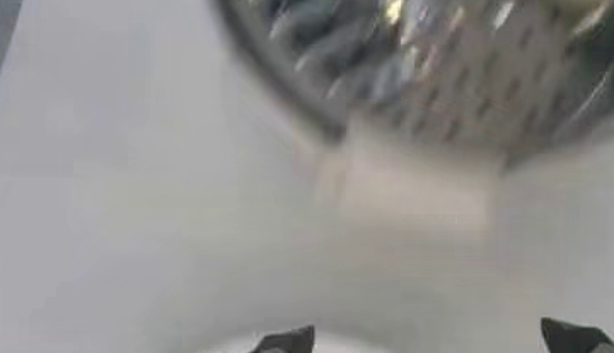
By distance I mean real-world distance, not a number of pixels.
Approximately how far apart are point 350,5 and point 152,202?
22.4cm

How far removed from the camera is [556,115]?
0.358m

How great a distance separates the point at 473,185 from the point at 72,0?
13.62 inches

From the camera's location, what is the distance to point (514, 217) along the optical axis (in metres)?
0.499

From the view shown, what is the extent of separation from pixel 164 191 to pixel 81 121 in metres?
0.082

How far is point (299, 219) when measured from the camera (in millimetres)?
480

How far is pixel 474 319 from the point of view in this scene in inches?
19.07

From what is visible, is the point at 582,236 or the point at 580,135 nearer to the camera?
the point at 580,135

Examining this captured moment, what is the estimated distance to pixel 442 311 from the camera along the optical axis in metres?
0.482

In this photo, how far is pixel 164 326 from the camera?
45.9cm

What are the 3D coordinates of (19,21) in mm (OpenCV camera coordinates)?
(-216, -118, 478)

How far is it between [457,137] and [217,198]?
21.1 cm

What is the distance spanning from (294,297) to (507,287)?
194 millimetres

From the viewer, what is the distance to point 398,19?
1.189 feet

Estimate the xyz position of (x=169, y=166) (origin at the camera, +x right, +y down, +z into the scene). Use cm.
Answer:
(-10.7, -0.7, 47.4)

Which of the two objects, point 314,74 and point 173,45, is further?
point 173,45

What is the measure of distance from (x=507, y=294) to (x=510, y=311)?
0.63 inches

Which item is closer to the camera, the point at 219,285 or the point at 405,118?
the point at 405,118

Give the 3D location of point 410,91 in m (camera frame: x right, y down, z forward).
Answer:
(0.067, -0.055, 0.358)

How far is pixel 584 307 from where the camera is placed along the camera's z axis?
0.495 meters

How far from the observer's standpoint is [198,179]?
1.560 ft
